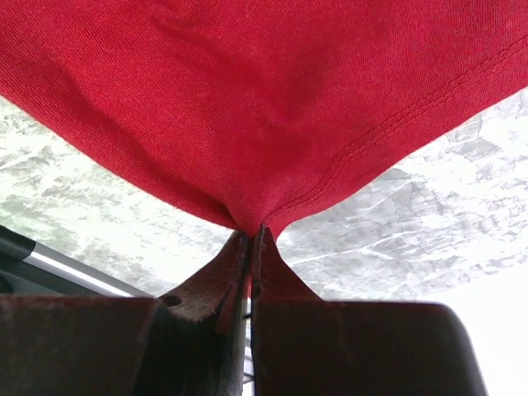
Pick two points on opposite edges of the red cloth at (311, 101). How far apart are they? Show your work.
Actual size ~ 18.6 cm
Endpoints: (13, 101), (496, 101)
Size in pixels = 496 - 13 = 483 px
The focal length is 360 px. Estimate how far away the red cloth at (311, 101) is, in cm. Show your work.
Distance from the camera = focal length * actual size / size in pixels = 360 * 18.6 / 483 = 13.9 cm
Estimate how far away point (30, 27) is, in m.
0.111
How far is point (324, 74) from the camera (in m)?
0.134
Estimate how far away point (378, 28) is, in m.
0.124
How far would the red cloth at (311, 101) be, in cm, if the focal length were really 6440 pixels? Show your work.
Distance from the camera = focal length * actual size / size in pixels = 6440 * 18.6 / 483 = 248.0 cm
